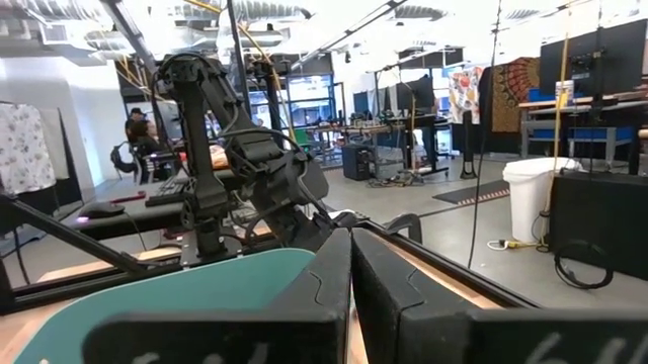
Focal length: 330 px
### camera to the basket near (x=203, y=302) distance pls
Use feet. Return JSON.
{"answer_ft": 1.2}

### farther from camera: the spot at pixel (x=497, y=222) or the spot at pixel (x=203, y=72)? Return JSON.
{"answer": "spot at pixel (x=497, y=222)"}

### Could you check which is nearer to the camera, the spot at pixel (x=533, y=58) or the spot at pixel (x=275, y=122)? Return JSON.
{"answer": "spot at pixel (x=275, y=122)"}

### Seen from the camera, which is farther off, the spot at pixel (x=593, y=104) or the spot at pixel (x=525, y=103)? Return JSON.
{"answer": "spot at pixel (x=525, y=103)"}

